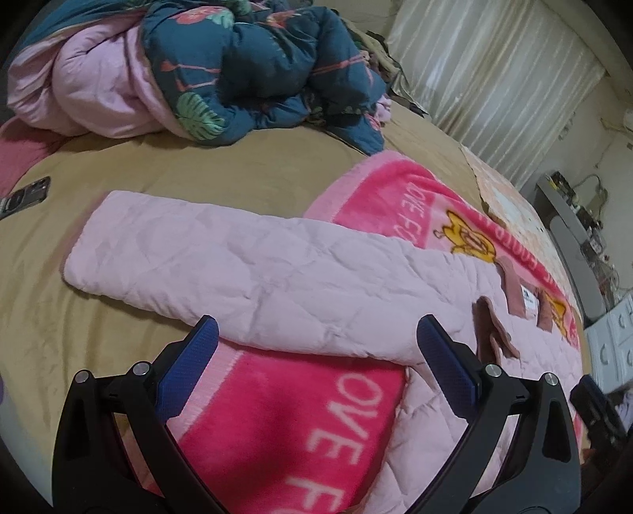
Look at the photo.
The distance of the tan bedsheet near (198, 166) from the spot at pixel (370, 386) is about 0.397 metres.
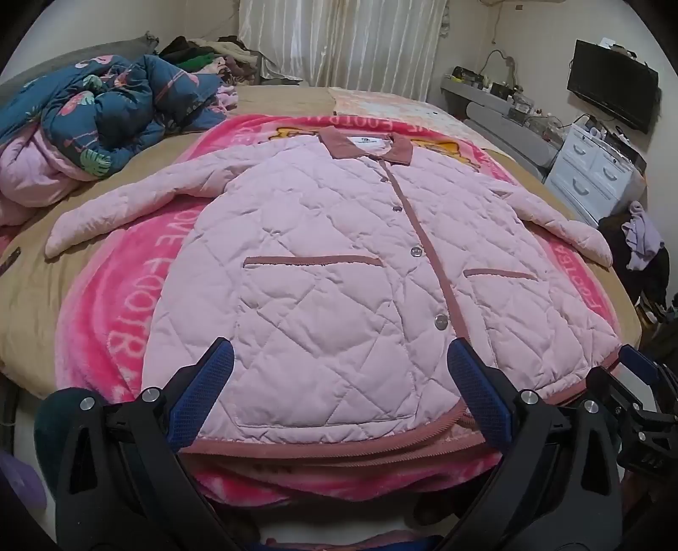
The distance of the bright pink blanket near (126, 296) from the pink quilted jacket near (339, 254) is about 0.258 metres.
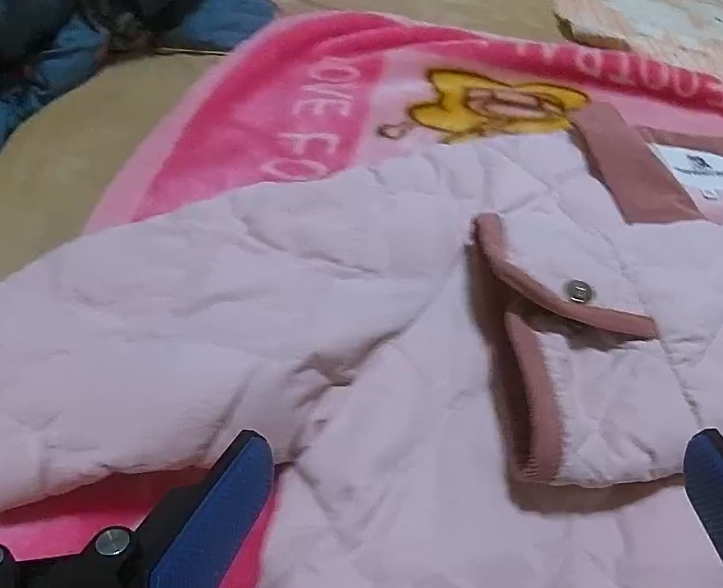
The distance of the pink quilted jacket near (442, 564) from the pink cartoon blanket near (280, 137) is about 0.336 metres.
